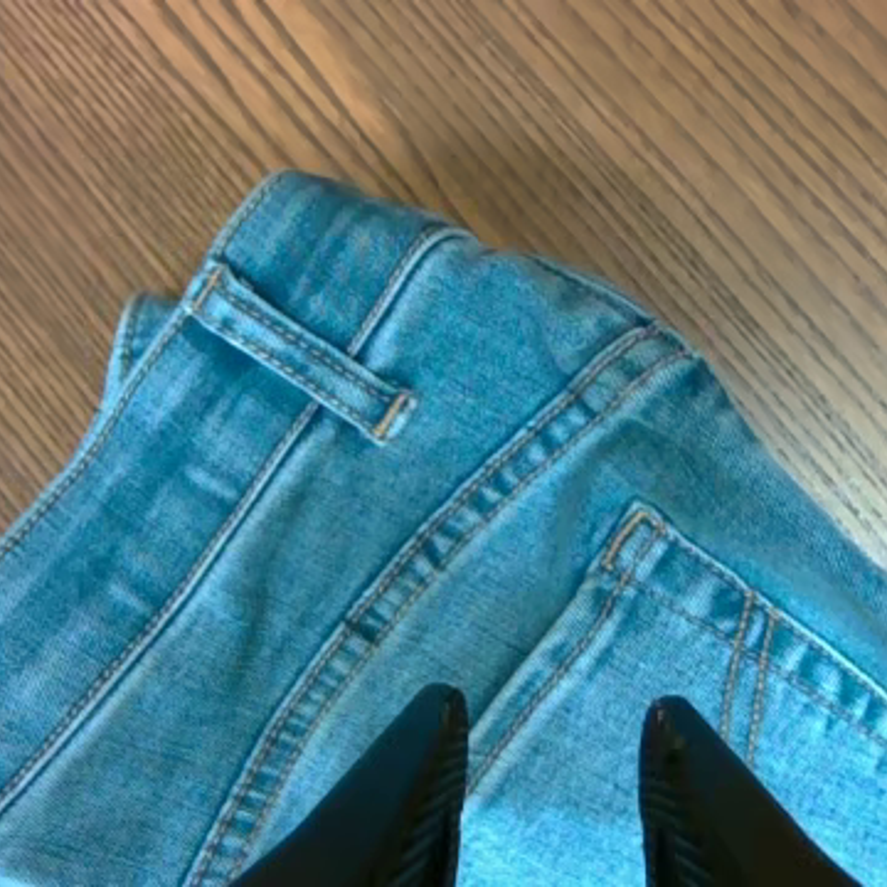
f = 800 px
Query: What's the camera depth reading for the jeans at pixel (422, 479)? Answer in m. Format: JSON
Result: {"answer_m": 0.210}
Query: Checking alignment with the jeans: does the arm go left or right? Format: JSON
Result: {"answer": "left"}
